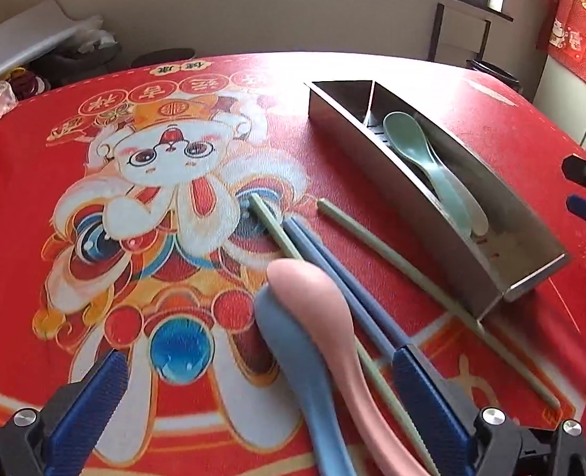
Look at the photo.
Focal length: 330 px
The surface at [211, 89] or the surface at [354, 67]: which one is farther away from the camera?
The surface at [354, 67].
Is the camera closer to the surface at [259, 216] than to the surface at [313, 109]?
Yep.
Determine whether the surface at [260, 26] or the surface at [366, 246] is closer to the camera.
The surface at [366, 246].
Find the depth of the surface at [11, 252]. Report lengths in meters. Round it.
0.19 m.
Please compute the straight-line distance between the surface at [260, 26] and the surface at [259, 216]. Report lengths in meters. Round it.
1.15 m.
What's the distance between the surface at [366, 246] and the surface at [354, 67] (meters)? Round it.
0.41 m.
